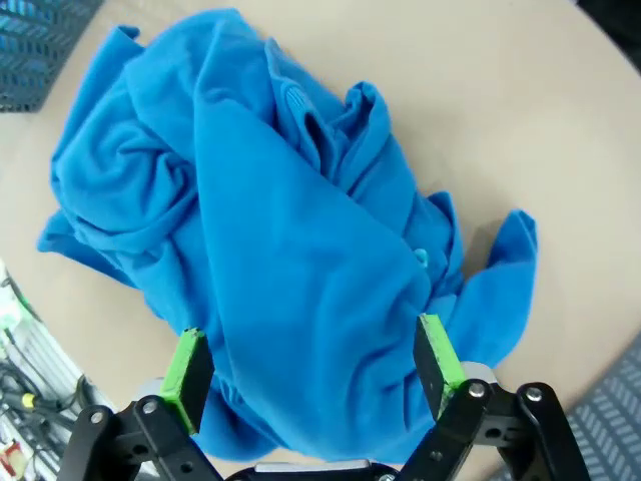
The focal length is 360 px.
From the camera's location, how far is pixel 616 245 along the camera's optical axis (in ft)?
0.722

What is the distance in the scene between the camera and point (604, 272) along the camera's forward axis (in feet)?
0.742

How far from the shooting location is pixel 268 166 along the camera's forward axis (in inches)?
5.76

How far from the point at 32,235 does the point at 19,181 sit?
0.223 ft

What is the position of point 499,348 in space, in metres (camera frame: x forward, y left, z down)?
(0.179, -0.098, 0.053)

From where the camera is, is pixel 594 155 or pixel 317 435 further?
pixel 594 155

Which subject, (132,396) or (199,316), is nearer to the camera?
(199,316)

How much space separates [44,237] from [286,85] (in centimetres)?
23.7

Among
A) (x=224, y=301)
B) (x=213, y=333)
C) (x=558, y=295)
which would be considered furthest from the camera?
(x=558, y=295)

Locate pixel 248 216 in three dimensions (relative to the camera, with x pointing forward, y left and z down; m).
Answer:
(0.147, 0.029, -0.014)

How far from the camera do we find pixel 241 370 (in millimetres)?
153

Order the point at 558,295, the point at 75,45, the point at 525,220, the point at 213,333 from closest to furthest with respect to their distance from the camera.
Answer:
1. the point at 213,333
2. the point at 525,220
3. the point at 558,295
4. the point at 75,45

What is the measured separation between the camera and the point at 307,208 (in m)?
0.149

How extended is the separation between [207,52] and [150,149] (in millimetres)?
57

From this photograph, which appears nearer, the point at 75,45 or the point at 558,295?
the point at 558,295

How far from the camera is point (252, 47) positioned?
16.7 centimetres

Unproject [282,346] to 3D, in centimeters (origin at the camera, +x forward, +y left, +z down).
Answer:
(15.3, 1.6, 4.1)

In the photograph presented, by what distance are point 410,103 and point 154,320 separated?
0.279m

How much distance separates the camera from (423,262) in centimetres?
19.6

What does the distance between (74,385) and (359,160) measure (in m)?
0.674

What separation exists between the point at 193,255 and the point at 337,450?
121 mm

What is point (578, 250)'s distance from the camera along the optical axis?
228 millimetres

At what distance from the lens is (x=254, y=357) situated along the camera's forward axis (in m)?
0.152
